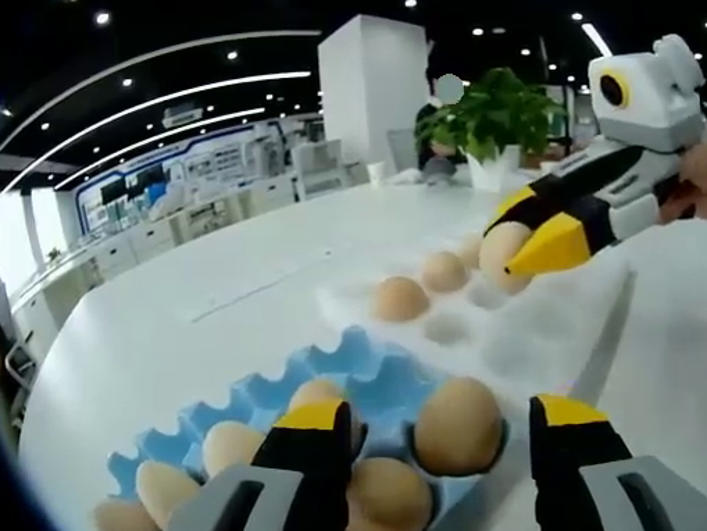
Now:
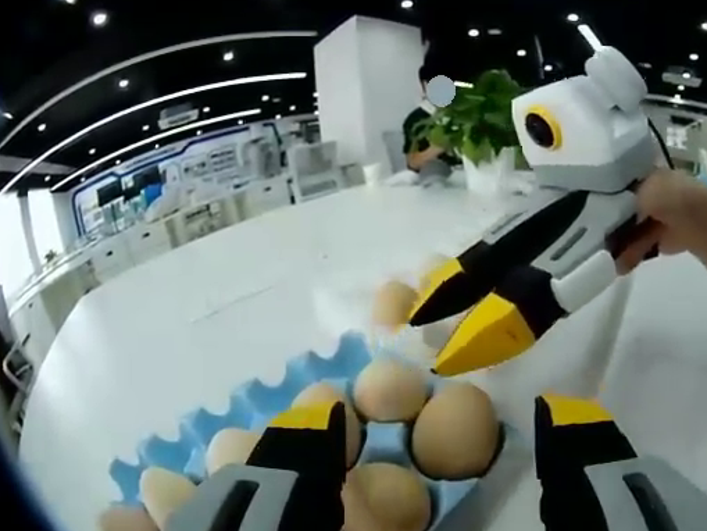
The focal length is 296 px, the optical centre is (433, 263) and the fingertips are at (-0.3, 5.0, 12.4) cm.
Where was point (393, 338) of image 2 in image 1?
[395, 332]
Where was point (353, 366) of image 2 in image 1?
[354, 360]
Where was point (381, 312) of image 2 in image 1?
[383, 306]
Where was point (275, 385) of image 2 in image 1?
[276, 379]
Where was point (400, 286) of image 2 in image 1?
[402, 281]
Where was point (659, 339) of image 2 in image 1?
[670, 329]
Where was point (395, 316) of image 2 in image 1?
[396, 310]
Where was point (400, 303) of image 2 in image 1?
[402, 298]
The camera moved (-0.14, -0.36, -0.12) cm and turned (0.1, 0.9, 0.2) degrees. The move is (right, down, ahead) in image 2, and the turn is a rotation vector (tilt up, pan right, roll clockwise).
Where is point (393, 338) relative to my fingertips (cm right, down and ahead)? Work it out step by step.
In image 1: (395, 332)
Lens distortion: small
With the camera's turn undone = (395, 332) rotated by (-0.1, -0.9, -0.2) degrees = (390, 333)
Disparity in y = 333 - 338 = -5 px, too small to triangulate
Depth by eye ≈ 20.0 cm
Right of the camera = (x - centre x) · depth / focal length = (393 - 433) · 20.0 / 296 = -2.7 cm
Down from the camera = (y - centre y) · depth / focal length = (338 - 263) · 20.0 / 296 = 5.1 cm
From the fingertips = (right, down, depth) - fingertips = (-2.7, 5.1, 20.0) - (-0.3, 5.0, 12.4) = (-2.4, 0.1, 7.6) cm
Between the fingers? no
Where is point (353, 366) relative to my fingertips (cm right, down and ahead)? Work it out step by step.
In image 1: (354, 360)
Lens distortion: small
With the camera's turn undone = (354, 360) rotated by (-0.1, -0.9, -0.2) degrees = (349, 361)
Disparity in y = 361 - 366 = -5 px, too small to triangulate
Depth by eye ≈ 19.2 cm
Right of the camera ≈ -5.5 cm
Down from the camera ≈ 7.1 cm
From the fingertips = (right, down, depth) - fingertips = (-5.5, 7.1, 19.2) - (-0.3, 5.0, 12.4) = (-5.2, 2.1, 6.8) cm
Between the fingers? no
